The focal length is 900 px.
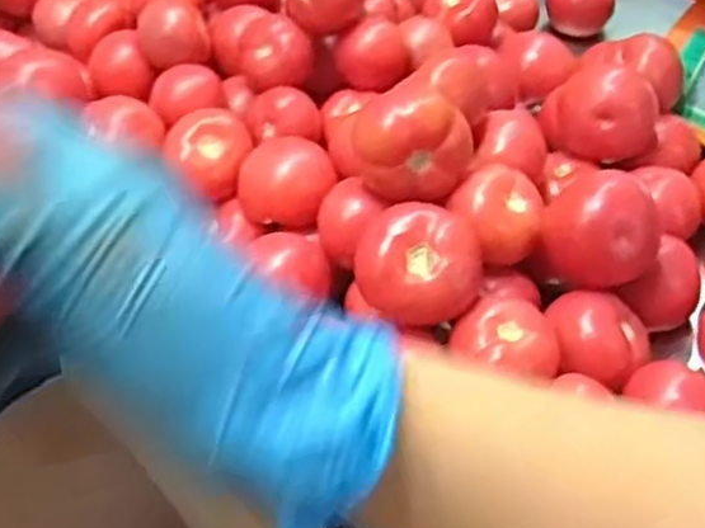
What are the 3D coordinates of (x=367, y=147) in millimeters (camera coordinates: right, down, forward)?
(10, -78, 602)

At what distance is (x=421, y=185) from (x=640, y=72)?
0.819 ft

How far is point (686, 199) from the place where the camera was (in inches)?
26.45

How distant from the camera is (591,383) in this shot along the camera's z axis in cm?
57.2

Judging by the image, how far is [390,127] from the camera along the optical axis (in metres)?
0.59

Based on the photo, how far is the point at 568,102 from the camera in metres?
0.71

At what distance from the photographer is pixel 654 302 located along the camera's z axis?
25.18 inches

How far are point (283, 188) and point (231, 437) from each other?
46.4 cm

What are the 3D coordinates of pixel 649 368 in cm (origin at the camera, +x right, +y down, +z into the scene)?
(19.3, 6.8, 57.8)

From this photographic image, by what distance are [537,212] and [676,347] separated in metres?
0.15

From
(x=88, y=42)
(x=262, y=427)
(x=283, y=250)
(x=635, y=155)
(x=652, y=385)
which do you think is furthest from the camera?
(x=88, y=42)

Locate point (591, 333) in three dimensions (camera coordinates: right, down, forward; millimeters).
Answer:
(159, 46, 595)

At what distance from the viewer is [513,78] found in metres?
0.73

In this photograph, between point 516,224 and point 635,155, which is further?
point 635,155

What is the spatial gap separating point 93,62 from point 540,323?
1.479 feet

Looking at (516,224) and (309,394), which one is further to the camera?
(516,224)

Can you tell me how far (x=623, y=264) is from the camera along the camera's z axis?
1.933 feet

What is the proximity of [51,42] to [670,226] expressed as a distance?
0.56 m

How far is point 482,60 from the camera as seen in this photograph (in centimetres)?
68.9

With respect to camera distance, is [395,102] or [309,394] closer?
[309,394]

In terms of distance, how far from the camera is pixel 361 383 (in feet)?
0.72

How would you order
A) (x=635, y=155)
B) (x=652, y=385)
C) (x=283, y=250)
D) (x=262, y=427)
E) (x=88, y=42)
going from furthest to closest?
(x=88, y=42), (x=635, y=155), (x=283, y=250), (x=652, y=385), (x=262, y=427)

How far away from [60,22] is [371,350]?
0.69 m
